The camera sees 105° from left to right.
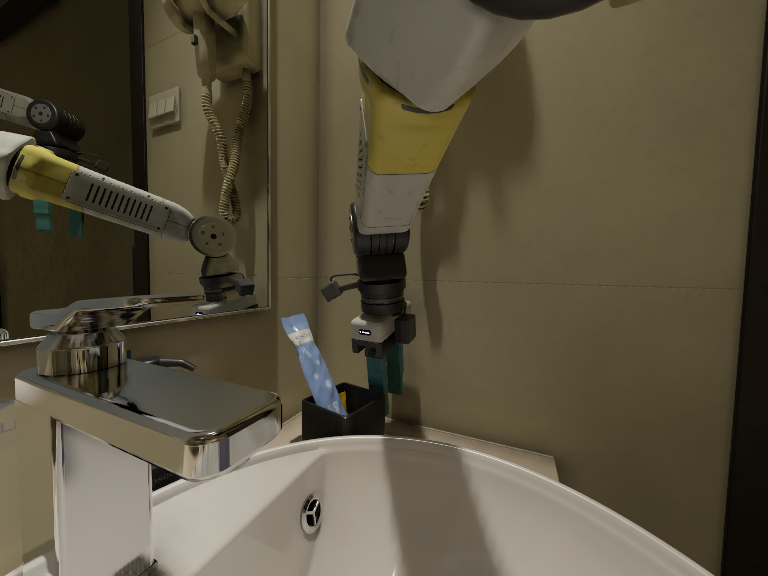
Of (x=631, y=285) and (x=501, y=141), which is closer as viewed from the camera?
(x=631, y=285)

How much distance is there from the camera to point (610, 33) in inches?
15.30

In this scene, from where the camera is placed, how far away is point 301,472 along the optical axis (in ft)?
0.94

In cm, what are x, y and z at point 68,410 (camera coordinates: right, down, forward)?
(-14.8, 5.7, 13.8)

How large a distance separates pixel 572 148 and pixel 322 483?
52.7 centimetres

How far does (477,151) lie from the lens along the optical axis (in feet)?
1.51

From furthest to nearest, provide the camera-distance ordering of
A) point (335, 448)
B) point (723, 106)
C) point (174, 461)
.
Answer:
point (723, 106) > point (335, 448) > point (174, 461)

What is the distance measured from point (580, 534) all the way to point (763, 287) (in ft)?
1.16

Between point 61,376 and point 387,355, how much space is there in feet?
1.22

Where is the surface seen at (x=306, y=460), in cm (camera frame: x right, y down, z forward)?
(-8.0, 17.8, 30.3)

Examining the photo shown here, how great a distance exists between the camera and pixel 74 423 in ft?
0.45

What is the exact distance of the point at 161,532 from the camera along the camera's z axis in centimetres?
21.7

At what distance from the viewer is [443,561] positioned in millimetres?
275

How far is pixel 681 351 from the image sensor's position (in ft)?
1.22

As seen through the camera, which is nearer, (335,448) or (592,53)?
(335,448)

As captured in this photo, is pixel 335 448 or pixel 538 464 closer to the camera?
pixel 335 448

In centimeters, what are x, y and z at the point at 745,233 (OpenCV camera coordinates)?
(42.4, -6.4, 34.5)

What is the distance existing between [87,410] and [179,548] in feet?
0.49

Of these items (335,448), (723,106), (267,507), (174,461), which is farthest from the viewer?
(723,106)

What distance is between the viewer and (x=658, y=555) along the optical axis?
8.08 inches

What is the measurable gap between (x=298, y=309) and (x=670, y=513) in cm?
61.0

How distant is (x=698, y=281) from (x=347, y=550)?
0.51 m

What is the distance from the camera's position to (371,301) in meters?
0.40
